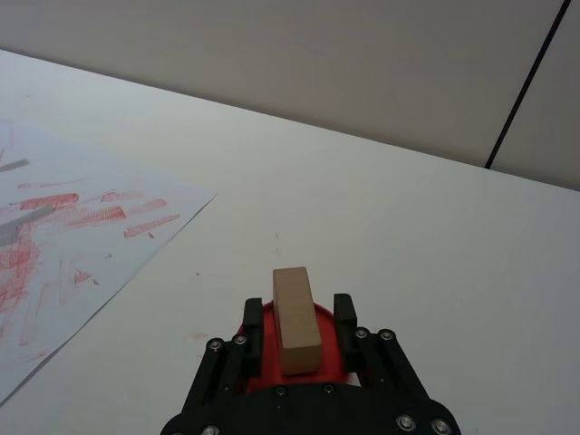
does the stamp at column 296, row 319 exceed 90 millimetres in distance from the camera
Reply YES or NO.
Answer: YES.
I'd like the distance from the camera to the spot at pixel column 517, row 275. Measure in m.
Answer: 0.255
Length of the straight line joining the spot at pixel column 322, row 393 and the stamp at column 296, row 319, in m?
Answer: 0.051
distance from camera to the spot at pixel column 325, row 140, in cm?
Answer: 37.4
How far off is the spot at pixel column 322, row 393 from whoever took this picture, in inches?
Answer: 4.2
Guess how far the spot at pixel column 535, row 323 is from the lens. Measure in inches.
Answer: 8.9
